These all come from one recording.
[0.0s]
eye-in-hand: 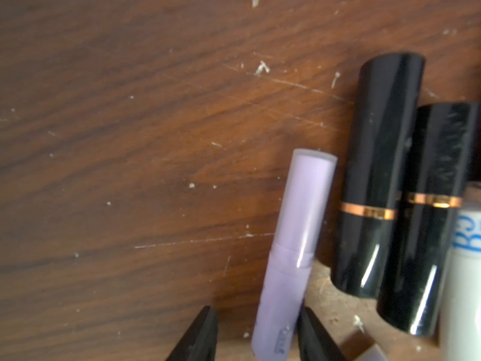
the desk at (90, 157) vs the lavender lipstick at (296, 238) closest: lavender lipstick
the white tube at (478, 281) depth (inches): 3
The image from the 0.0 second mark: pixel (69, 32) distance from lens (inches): 4
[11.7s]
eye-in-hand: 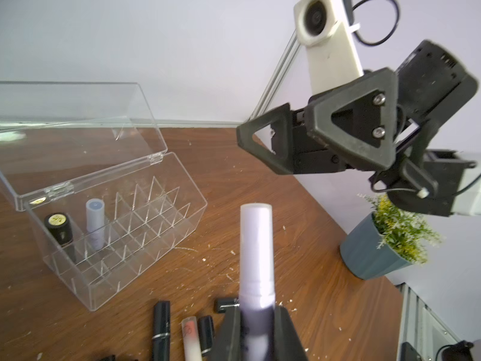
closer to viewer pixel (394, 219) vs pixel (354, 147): pixel (354, 147)
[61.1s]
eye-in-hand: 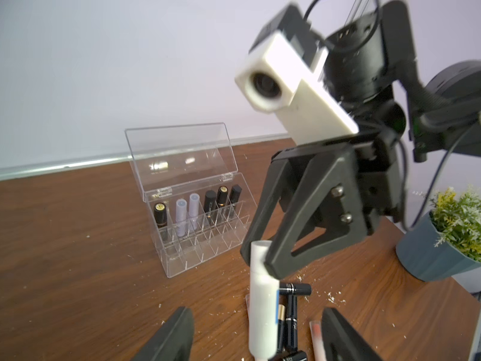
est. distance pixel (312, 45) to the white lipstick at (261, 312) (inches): 6
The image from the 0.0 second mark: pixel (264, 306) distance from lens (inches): 3
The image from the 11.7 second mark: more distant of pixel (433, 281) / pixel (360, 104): pixel (433, 281)
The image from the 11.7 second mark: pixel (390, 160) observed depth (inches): 6
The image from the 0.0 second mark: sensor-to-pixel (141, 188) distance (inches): 4
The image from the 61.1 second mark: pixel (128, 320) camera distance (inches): 11
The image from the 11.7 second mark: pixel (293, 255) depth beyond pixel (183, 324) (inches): 7
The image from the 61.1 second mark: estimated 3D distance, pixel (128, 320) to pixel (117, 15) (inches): 18
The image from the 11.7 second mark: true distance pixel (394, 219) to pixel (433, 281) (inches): 11
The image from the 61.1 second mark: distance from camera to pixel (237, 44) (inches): 20
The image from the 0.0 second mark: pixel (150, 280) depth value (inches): 4
